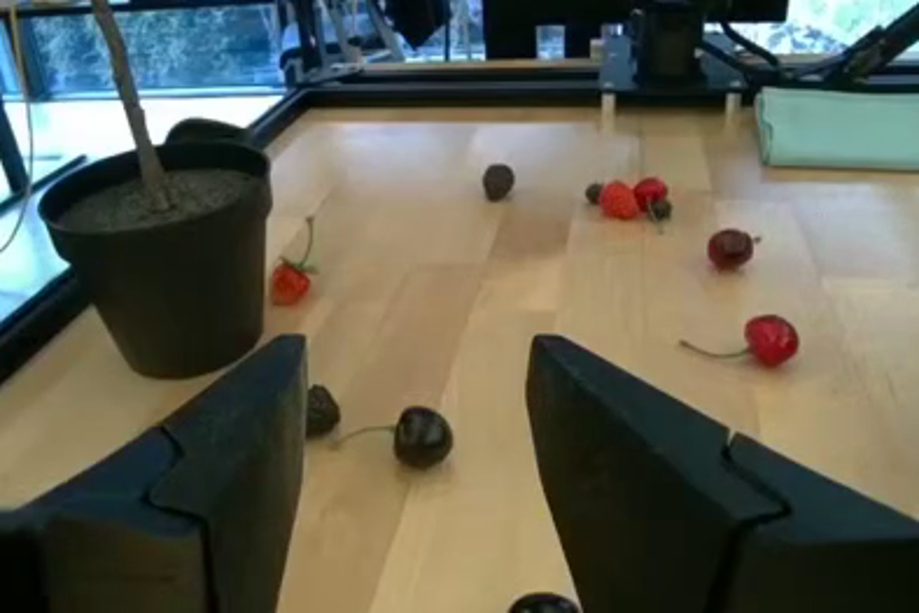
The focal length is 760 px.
Under the rule 'ignore the strawberry @ (619, 203) unless it is the farther of it and the dark cherry @ (423, 430) from the lens', is the strawberry @ (619, 203) ignored?
=> no
If someone named the wrong side of the dark cherry @ (423, 430) for the strawberry @ (619, 203) from the camera's view, which side would a correction say: right or left?
=> right
If you trim the photo inward from its left edge, which gets cut off first, the strawberry @ (619, 203) or the dark cherry @ (423, 430)?
=> the dark cherry
Subtracting the camera distance of the dark cherry @ (423, 430) from that of the strawberry @ (619, 203), is the result negative or positive?
=> positive
